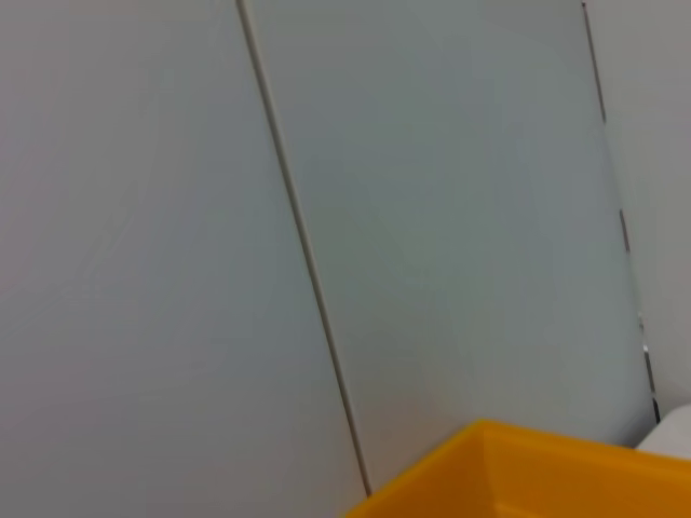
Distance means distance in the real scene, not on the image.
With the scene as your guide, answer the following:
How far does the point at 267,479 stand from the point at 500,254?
264 millimetres

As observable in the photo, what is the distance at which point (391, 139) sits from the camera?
0.439 m

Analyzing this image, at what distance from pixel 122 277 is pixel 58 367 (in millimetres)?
48

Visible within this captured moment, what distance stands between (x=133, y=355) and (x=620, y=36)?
0.536m

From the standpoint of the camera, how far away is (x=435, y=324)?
0.465 meters

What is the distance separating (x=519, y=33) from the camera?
0.550m

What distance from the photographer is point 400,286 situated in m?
0.440

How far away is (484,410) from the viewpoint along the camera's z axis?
499 millimetres

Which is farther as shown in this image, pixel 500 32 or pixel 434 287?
pixel 500 32

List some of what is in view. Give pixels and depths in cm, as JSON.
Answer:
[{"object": "pale grey wall panel", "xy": [454, 194], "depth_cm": 48.4}, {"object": "yellow bin", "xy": [518, 475], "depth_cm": 44.7}]

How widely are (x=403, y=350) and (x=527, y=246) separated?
17.3 cm

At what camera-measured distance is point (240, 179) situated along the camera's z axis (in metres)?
0.356

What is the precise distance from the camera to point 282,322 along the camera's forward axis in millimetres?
373

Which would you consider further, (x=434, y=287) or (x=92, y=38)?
(x=434, y=287)

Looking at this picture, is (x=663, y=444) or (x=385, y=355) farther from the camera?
(x=663, y=444)

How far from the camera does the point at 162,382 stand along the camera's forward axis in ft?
1.057

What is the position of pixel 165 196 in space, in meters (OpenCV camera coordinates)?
(-0.085, -0.032, 0.326)

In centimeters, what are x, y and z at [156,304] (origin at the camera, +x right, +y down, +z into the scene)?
(-8.9, 2.1, 32.1)
